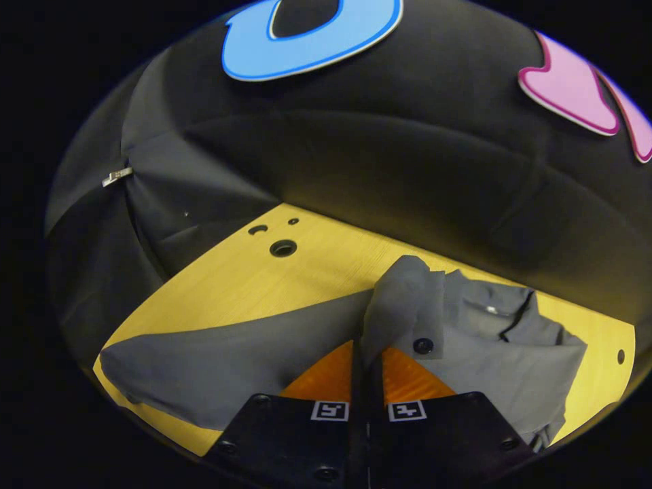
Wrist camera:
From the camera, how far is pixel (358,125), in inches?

About 8.8in.

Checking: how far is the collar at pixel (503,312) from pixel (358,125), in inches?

About 14.2in.

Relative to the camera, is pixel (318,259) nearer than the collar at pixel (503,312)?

No.

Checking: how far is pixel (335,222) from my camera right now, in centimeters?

About 48.2cm.

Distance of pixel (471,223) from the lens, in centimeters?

About 25.5cm.

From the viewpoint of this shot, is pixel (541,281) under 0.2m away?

No.

